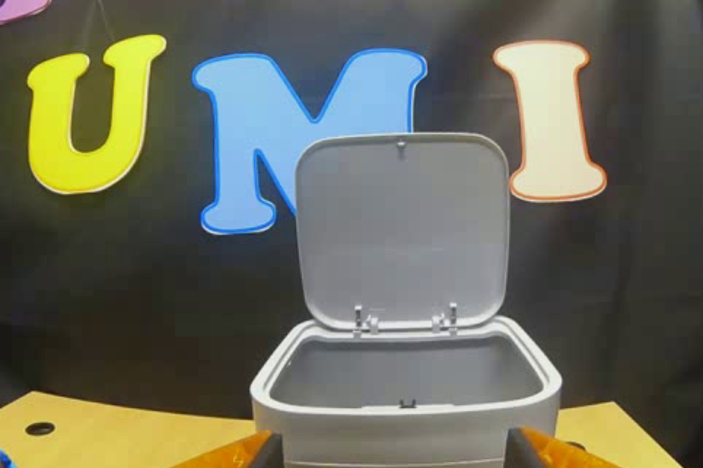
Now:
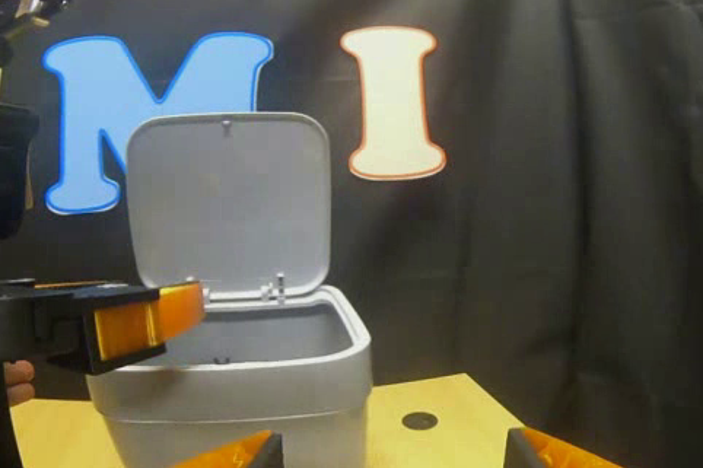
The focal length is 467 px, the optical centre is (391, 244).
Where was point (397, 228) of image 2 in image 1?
[554, 251]
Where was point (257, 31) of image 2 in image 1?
[409, 47]
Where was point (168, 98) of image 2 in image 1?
[324, 117]
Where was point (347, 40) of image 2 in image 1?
[500, 55]
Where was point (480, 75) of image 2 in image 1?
[635, 90]
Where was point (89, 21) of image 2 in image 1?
[235, 38]
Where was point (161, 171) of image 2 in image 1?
[333, 194]
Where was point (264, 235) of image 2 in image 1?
[438, 262]
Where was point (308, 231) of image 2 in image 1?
[484, 257]
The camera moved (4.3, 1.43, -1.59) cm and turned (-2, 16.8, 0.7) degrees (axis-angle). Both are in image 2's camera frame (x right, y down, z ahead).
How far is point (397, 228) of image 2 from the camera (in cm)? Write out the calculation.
Match in image 1: (554, 251)
Lens distortion: too large to triangulate
Estimated depth: about 75.6 cm
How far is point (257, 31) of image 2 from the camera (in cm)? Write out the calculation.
Match in image 1: (409, 47)
Lens distortion: too large to triangulate
Estimated depth: about 63.6 cm
